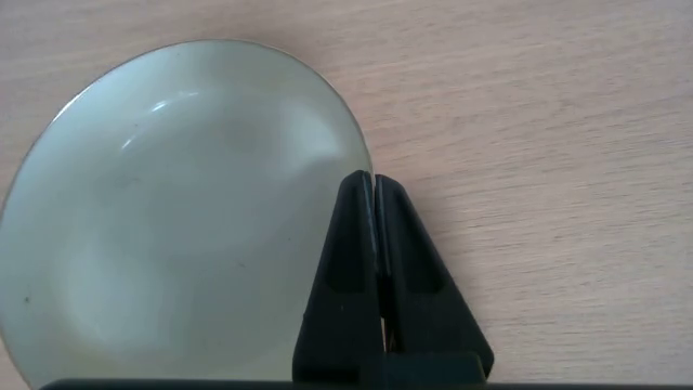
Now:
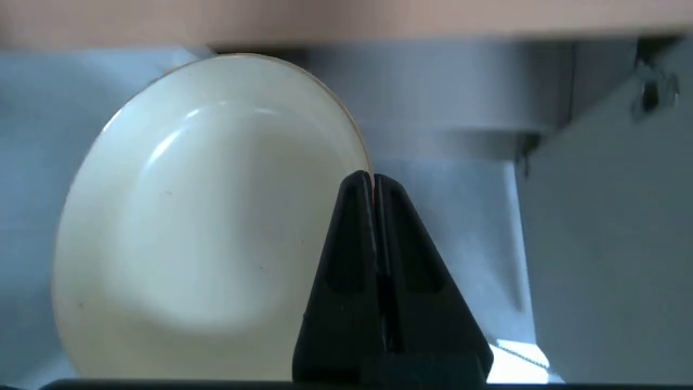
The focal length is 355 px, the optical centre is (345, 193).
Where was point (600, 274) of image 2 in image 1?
out of view
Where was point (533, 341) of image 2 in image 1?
out of view
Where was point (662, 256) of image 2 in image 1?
out of view
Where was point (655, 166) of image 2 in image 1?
out of view
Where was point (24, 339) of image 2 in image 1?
out of view
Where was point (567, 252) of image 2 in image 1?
out of view
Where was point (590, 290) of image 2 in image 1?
out of view
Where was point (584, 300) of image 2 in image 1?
out of view
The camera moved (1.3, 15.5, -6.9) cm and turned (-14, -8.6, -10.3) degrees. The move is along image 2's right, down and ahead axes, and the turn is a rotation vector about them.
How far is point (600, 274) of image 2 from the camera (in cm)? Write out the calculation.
In image 1: out of view, so can't triangulate
Depth ≈ 41.5 cm
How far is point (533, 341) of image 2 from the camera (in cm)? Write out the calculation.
In image 1: out of view, so can't triangulate
Depth ≈ 86.0 cm
